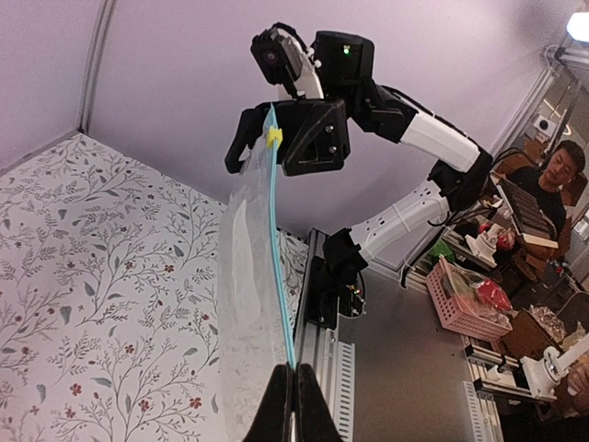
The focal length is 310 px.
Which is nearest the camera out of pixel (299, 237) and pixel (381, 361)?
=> pixel (381, 361)
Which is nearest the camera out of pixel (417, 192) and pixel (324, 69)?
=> pixel (324, 69)
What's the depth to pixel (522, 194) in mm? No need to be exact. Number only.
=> 680
